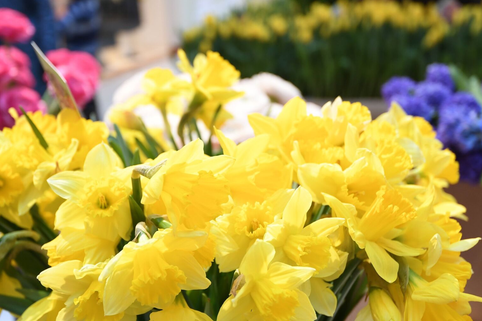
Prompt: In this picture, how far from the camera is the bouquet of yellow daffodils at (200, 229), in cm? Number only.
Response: 48.0

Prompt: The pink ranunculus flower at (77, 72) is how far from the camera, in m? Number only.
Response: 0.890

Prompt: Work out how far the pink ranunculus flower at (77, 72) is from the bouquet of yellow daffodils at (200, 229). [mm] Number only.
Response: 465

